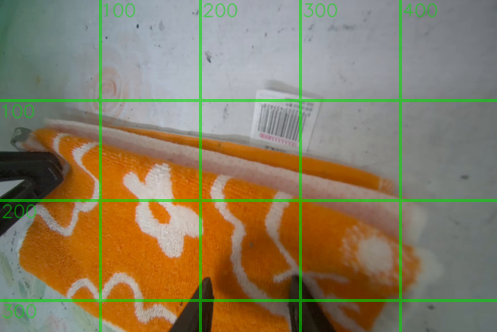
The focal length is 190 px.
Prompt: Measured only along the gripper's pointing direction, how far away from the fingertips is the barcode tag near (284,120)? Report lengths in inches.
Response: It's 1.4 in.

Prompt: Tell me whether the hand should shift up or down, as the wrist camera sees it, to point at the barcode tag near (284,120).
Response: Shift up, then it points at the barcode tag near (284,120).

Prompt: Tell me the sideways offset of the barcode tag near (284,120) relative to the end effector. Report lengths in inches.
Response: Roughly 0.7 in to the right for the barcode tag near (284,120).

